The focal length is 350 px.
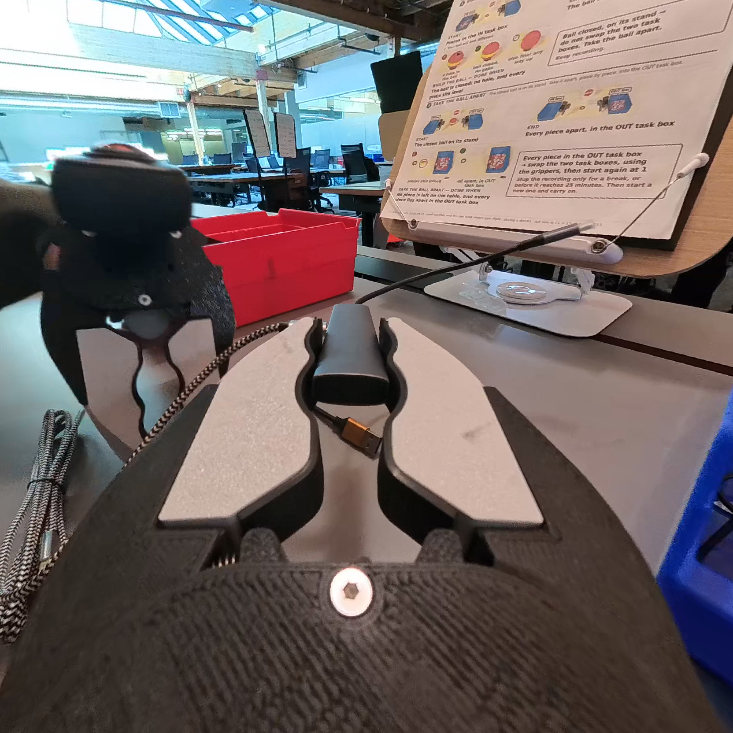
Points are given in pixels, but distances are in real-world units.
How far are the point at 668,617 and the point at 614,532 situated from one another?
0.012 metres

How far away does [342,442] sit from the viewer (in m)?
0.253

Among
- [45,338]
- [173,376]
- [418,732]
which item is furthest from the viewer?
[173,376]

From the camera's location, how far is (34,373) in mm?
330

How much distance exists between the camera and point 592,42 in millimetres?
323

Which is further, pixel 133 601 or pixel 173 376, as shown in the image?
pixel 173 376

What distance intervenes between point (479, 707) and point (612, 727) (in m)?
0.014

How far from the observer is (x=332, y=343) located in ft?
0.389

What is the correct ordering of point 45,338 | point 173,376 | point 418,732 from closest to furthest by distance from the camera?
point 418,732 < point 45,338 < point 173,376

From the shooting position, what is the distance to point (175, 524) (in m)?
0.063

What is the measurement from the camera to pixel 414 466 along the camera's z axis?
7.5cm

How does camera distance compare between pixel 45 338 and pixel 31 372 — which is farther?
pixel 31 372

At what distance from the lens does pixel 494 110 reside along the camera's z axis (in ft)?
1.220

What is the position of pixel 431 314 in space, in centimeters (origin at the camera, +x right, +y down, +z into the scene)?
(7.9, -7.0, 44.9)

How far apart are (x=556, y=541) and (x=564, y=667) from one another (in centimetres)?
2.0

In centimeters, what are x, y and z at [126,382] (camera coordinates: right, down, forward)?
(-13.5, 0.7, 19.3)

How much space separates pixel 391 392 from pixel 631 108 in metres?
0.378

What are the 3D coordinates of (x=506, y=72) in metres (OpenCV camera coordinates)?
(0.149, -0.318, 0.367)

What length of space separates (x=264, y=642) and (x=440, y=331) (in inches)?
14.99

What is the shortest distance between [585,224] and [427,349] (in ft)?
0.969

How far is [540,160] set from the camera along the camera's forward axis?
34.3 cm

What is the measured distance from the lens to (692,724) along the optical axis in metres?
0.047

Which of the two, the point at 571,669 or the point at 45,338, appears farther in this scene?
the point at 45,338
